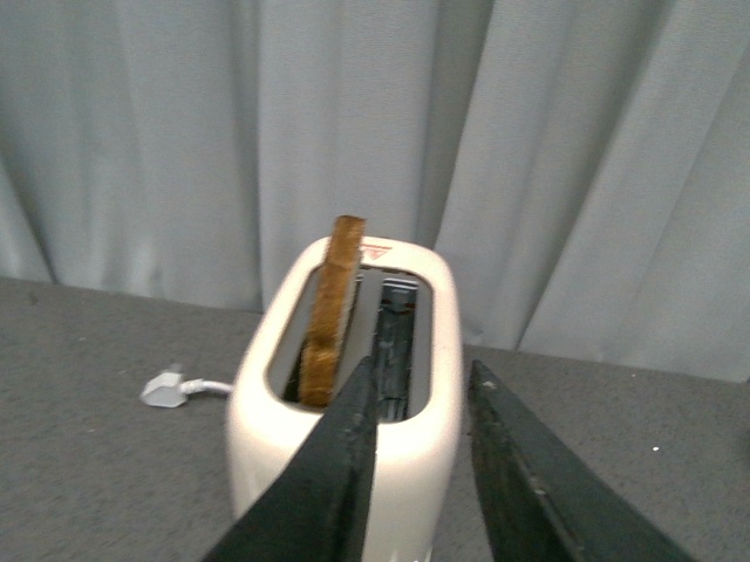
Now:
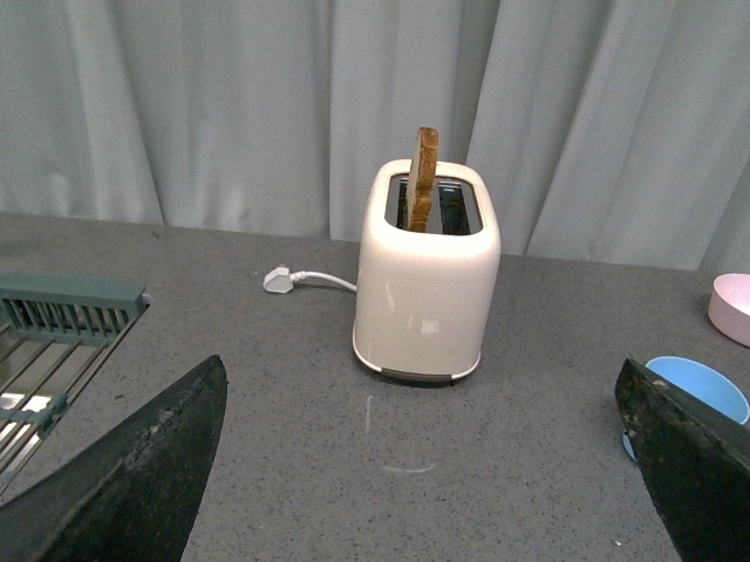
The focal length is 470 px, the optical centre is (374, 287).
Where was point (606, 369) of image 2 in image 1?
out of view
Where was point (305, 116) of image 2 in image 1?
[223, 158]
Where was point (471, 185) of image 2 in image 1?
[432, 289]
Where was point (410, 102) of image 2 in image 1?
[364, 148]
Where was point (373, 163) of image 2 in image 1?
[315, 223]
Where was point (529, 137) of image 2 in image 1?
[528, 204]
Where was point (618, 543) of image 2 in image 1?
out of view
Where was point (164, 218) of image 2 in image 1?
[53, 273]
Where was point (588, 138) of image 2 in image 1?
[612, 212]
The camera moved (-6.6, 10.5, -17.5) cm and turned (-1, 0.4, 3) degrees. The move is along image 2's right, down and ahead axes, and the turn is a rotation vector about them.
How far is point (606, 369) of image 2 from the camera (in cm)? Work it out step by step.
Same point in image 1: out of view, so can't triangulate
Depth by eye ≈ 52.0 cm
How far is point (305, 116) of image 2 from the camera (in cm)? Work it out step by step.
Same point in image 1: (223, 158)
Lens distortion: small
With the camera's turn undone = (223, 158) rotated by (1, -0.4, -3) degrees = (212, 157)
Parallax in x = 212 - 305 = -93 px
Pixels from centre = 212 - 374 = -162 px
Depth = (focal length · move right - pixels from centre · move ahead) / parallax = (470 · (-6.6) - (-162) · (-17.5)) / (-93) = (-3102 - 2835) / (-93) = -5937 / (-93) = 63.8 cm
